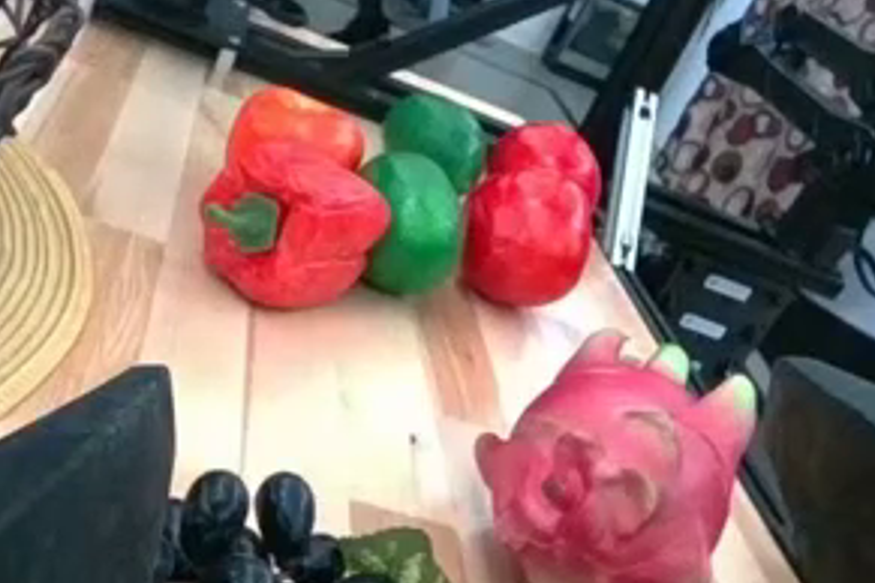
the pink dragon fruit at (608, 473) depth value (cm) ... 33
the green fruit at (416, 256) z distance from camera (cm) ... 51
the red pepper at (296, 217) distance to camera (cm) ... 45
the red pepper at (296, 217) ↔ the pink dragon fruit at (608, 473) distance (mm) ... 193
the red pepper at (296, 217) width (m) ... 0.08
